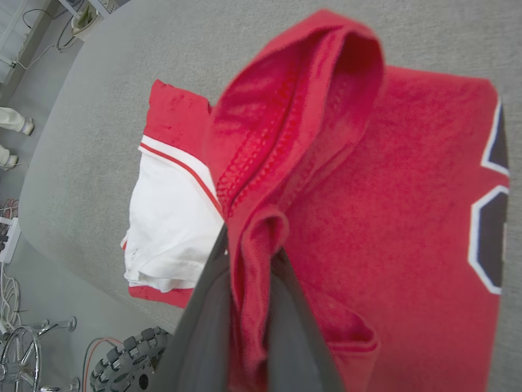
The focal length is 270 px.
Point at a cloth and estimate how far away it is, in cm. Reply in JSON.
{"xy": [380, 180], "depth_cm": 15.2}
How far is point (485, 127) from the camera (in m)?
0.14
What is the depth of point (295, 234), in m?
0.17
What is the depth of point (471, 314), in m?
0.12
